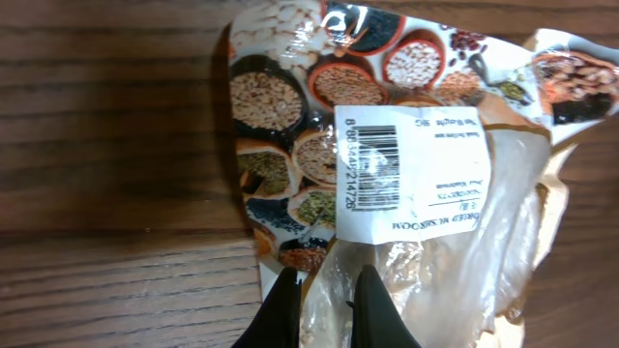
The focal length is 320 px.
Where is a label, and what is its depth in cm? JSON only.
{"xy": [413, 156], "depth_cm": 9.0}
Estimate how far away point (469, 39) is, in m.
0.102
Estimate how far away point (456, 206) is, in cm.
10.1
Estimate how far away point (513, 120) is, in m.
0.108
